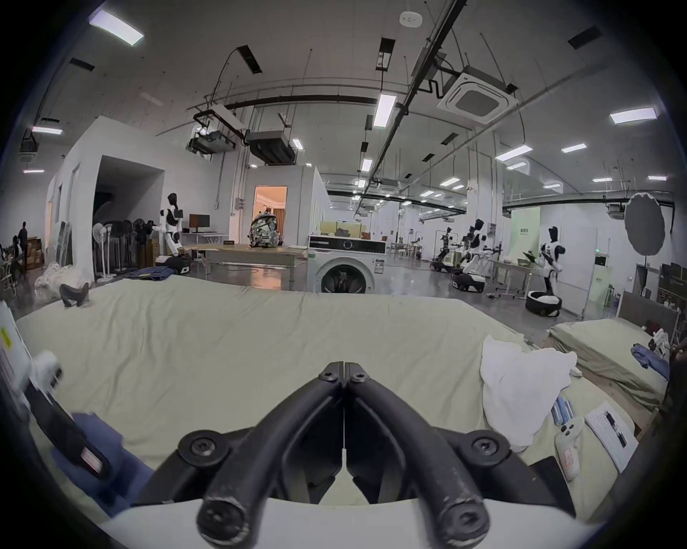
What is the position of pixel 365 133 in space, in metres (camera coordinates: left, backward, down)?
(-0.859, -6.595, -5.452)

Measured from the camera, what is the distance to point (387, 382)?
0.384m

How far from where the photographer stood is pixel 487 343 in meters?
0.512

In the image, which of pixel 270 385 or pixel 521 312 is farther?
pixel 521 312

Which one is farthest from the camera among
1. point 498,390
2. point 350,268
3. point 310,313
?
point 350,268

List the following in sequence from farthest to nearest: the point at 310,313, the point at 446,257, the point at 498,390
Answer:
the point at 446,257
the point at 310,313
the point at 498,390

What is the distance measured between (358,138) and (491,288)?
7028 millimetres

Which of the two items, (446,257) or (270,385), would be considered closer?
(270,385)

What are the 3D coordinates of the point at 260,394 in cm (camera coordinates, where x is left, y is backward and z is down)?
(15.6, -32.0, 22.5)

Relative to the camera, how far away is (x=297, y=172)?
5.938 m

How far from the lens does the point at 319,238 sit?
1486 millimetres

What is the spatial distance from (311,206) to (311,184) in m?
0.716

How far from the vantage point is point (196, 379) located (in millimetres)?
310

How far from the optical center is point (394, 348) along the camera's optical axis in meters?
0.523

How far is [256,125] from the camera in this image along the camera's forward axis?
5066mm

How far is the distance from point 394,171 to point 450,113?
3.598 m

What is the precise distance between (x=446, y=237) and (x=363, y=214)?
10.498 ft

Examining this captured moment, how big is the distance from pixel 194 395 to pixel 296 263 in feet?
4.260

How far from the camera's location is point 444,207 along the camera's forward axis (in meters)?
6.754

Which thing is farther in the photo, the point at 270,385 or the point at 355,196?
the point at 355,196

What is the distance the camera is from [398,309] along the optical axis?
0.827m

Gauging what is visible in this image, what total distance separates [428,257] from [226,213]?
23.119ft

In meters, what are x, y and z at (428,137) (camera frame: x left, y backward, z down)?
(-3.295, -6.322, -5.351)
